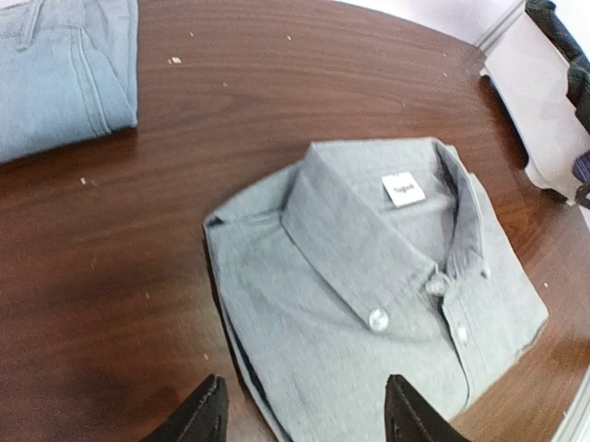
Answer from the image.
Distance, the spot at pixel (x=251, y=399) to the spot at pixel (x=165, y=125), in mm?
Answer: About 199 millimeters.
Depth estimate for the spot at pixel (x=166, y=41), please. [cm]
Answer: Roughly 24.3 centimeters from the viewpoint.
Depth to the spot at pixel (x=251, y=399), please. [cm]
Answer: Roughly 16.4 centimeters from the viewpoint.
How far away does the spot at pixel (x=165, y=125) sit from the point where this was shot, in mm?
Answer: That's 210 millimeters.
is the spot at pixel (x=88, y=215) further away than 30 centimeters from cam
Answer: Nope
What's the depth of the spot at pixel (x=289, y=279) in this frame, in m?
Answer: Depth: 0.179 meters.
